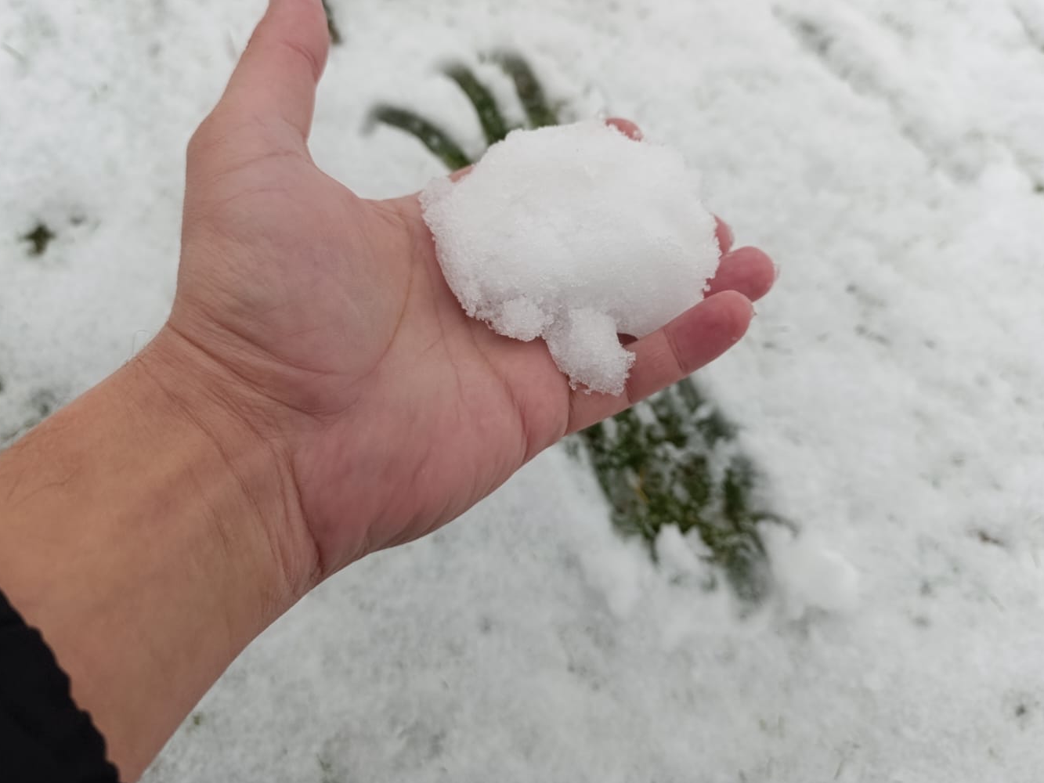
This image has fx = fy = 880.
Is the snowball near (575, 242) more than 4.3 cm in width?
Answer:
yes
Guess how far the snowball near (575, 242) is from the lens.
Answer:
199 mm
